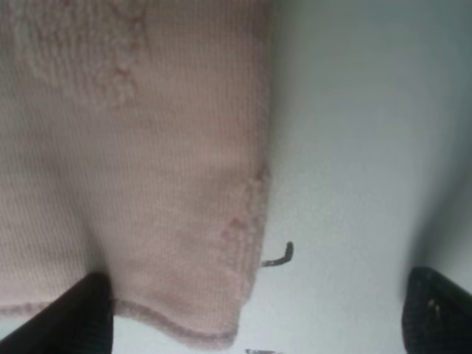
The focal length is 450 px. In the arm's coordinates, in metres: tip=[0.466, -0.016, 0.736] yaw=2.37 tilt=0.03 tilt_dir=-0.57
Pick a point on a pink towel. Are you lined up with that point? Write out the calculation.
Pink towel: at (147, 184)
Where the gripper would land: (252, 288)
Error right in the picture ~ -0.025 m
Error up in the picture ~ 0.033 m
Picture right, in the arm's axes = (cos(yaw), sin(yaw)) = (cos(2.37), sin(2.37)) = (-0.717, 0.697)
Picture up, in the arm's axes = (-sin(yaw), cos(yaw)) = (-0.697, -0.717)
Move = error right * picture right + error up * picture up = -0.025 * (-0.717, 0.697) + 0.033 * (-0.697, -0.717) = (-0.005, -0.041) m
Target = tip + move = (0.466, -0.016) + (-0.005, -0.041) = (0.461, -0.057) m
Distance to move = sqrt((-0.005)**2 + (-0.041)**2) = 0.041 m
Lined up (within 0.02 m)? 0.041 >= 0.02, so no
